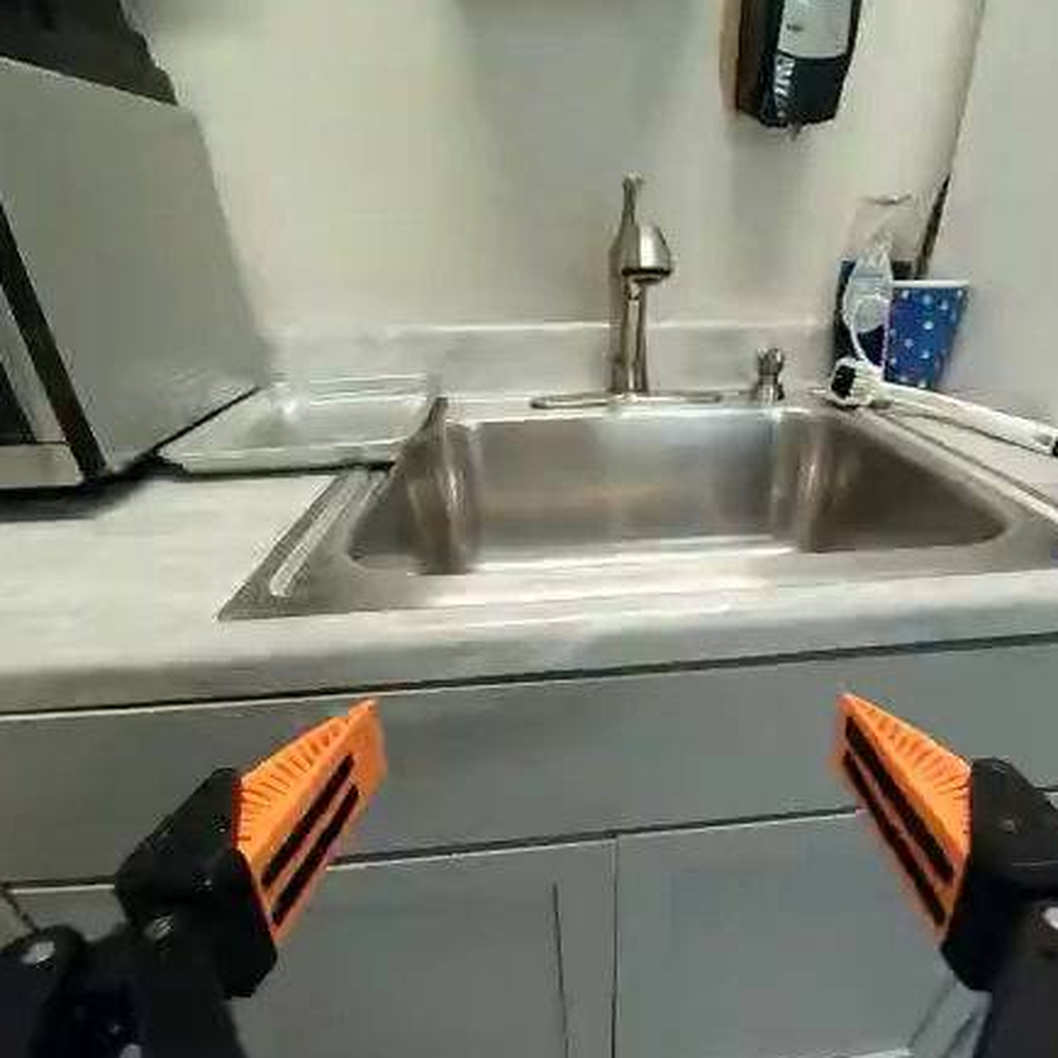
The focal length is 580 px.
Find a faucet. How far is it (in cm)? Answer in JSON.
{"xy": [637, 259], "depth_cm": 52.1}
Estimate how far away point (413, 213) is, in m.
0.747
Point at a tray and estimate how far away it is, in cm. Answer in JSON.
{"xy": [303, 420], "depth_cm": 72.4}
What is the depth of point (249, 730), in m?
0.356
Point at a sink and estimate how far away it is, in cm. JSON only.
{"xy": [605, 493], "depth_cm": 78.7}
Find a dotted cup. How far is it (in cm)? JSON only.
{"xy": [922, 332], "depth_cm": 71.3}
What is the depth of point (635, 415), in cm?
75.5
